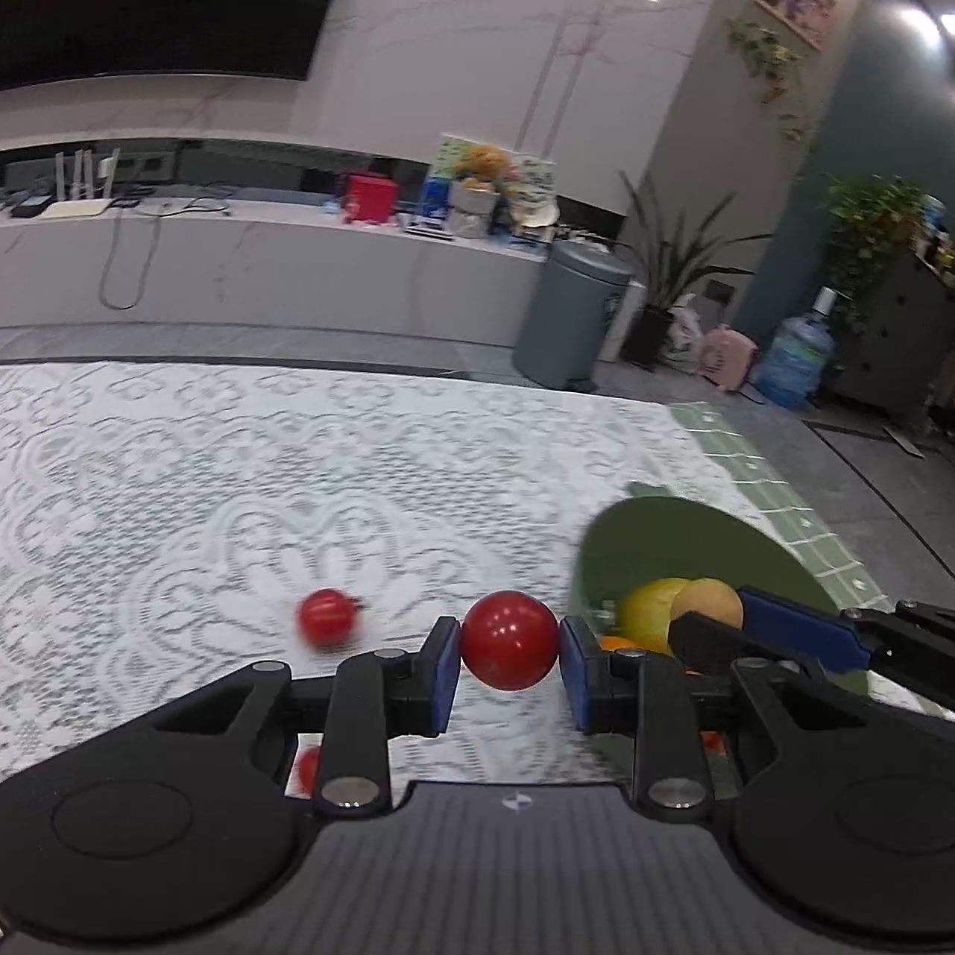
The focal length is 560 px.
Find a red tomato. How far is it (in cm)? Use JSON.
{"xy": [510, 640], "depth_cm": 14.5}
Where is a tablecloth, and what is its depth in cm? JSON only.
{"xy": [141, 478], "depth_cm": 32.1}
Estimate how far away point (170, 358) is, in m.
1.154
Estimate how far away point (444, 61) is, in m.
1.248
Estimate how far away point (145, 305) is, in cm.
117.9
